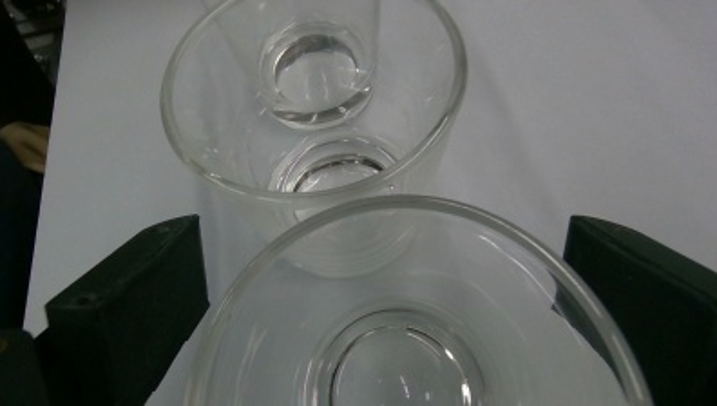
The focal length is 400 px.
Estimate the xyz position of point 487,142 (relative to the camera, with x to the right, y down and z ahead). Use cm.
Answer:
(5.8, -2.7, 17.9)

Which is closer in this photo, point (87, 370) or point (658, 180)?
point (87, 370)

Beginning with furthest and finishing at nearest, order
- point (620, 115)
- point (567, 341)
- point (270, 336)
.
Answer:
point (620, 115) → point (270, 336) → point (567, 341)

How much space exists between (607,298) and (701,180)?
12.7 cm

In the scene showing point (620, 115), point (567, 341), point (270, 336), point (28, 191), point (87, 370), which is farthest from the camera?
point (28, 191)

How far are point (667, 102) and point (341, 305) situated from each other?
0.560ft

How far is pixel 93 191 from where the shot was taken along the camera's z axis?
0.186 m

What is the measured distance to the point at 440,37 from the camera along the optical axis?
209mm

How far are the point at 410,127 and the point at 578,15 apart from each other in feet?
0.366

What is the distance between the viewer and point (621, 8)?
20.6 centimetres

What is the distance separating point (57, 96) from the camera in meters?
0.217

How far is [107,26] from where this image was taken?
9.41 inches

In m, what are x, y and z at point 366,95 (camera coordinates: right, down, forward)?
(0.004, -0.053, 0.195)

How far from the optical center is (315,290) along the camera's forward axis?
0.154 metres

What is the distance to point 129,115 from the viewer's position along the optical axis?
0.206 metres

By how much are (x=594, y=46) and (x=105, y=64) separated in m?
0.265

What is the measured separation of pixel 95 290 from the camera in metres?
0.060

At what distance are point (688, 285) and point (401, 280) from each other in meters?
0.100

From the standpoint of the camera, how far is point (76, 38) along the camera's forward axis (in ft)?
0.777

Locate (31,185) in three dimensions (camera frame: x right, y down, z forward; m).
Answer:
(-0.201, -0.011, 0.235)

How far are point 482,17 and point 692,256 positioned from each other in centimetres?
14.7

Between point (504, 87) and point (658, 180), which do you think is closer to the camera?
point (658, 180)

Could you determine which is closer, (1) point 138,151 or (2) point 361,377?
(2) point 361,377
